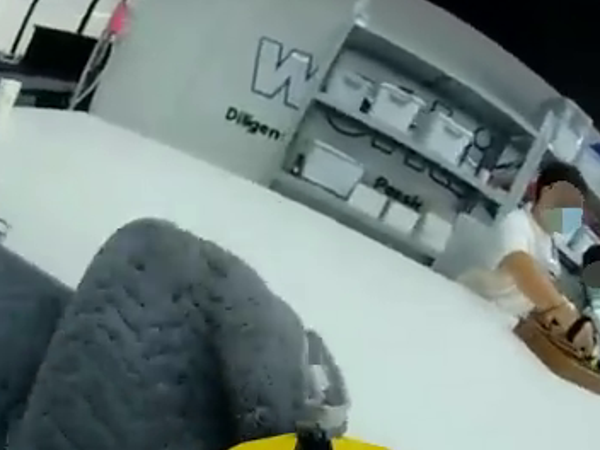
At what distance from the camera does the spot at 212,70 appear? Use centimeters. No need to be exact.
231
At what distance from the camera does the spot at 58,9 appear? Use centimeters. No need to be exact.
260
At what distance from the camera does the spot at 433,19 appear? Use centimeters. No need to be exact.
211
At what distance from the camera does the spot at 188,55 appear? Use centimeters. No need to be exact.
228
At what distance from the camera does the spot at 253,157 appear? Use centimeters. No need to be exact.
244
At what distance from the camera does the spot at 454,24 appear? Use centimeters. No need to be exact.
210
